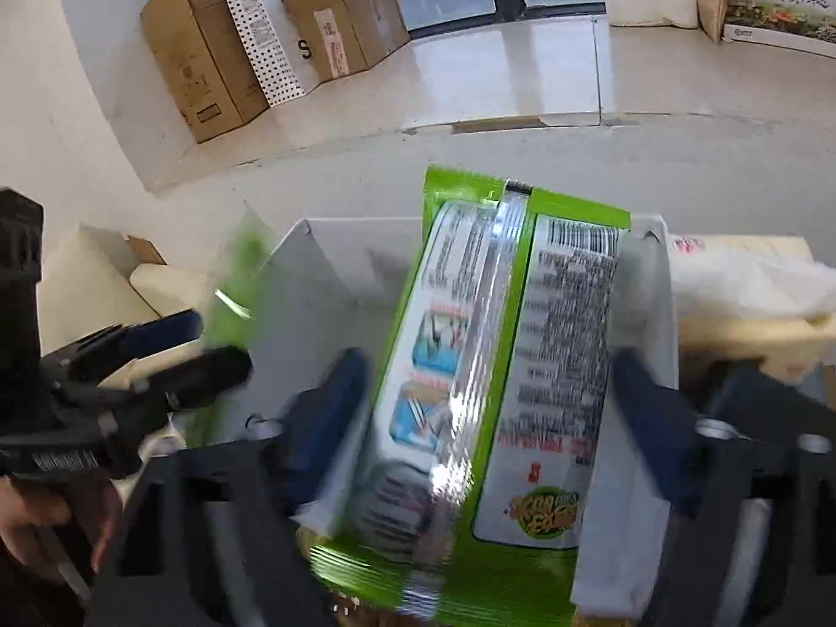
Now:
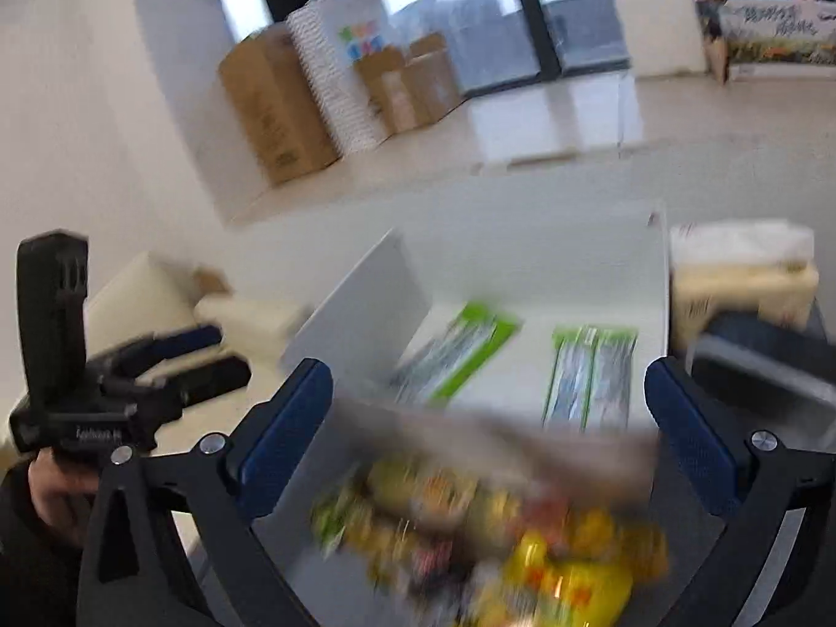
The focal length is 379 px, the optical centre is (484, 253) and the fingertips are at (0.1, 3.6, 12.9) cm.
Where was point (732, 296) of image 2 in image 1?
[739, 344]
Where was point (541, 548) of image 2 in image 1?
out of view
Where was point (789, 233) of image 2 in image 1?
[817, 277]
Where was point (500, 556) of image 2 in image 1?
out of view
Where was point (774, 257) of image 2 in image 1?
[800, 307]
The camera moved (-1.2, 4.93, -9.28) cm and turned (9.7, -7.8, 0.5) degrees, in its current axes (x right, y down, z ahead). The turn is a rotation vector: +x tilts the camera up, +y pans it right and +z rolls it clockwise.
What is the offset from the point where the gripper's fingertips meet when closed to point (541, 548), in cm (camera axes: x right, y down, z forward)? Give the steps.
Same point in image 1: out of view, so can't triangulate
Estimated depth ≈ 18.4 cm
Right of the camera ≈ 3.6 cm
Down from the camera ≈ 18.7 cm
From the fingertips = (right, down, depth) - fingertips = (3.6, 18.7, 18.4) - (0.1, 3.6, 12.9) = (3.5, 15.1, 5.5) cm
Between the fingers? no
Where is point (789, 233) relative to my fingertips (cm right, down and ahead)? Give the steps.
Same point in image 1: (817, 277)
Lens distortion: too large to triangulate
Estimated depth ≈ 21.9 cm
Right of the camera ≈ 23.2 cm
Down from the camera ≈ -1.5 cm
From the fingertips = (right, down, depth) - fingertips = (23.2, -1.5, 21.9) - (0.1, 3.6, 12.9) = (23.1, -5.1, 9.0) cm
Between the fingers? no
